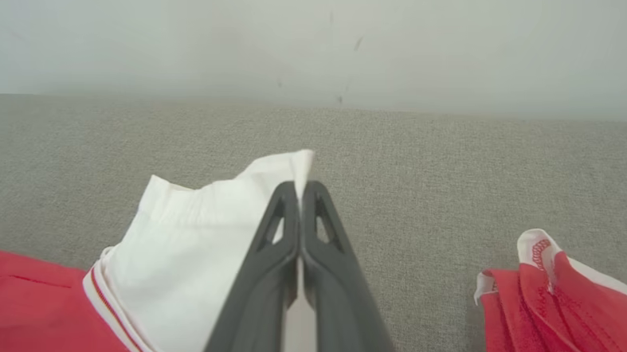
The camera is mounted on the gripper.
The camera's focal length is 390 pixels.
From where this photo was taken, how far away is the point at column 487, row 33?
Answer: About 44.1 centimeters from the camera.
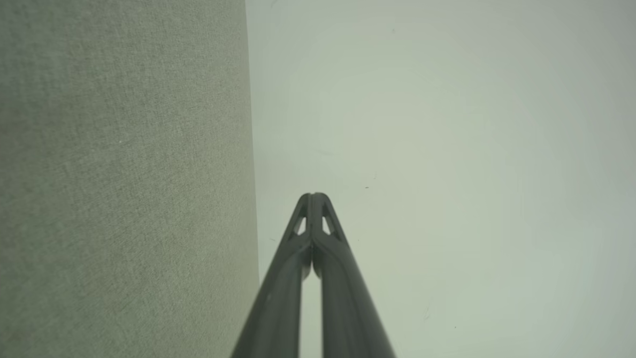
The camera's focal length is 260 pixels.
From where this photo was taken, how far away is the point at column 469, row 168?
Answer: About 59.1 centimeters from the camera.
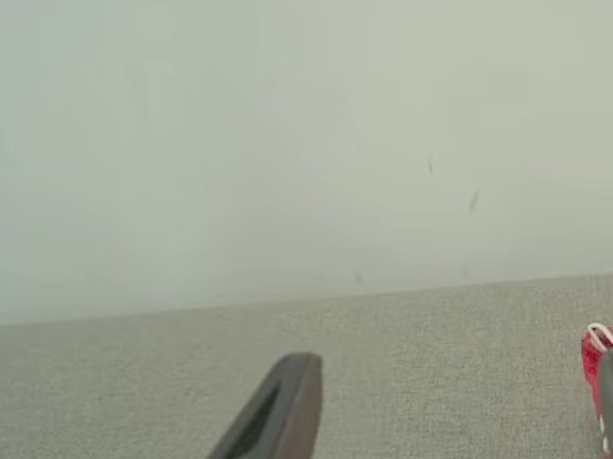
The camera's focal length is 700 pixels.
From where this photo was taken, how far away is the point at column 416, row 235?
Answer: About 62.3 centimeters from the camera.
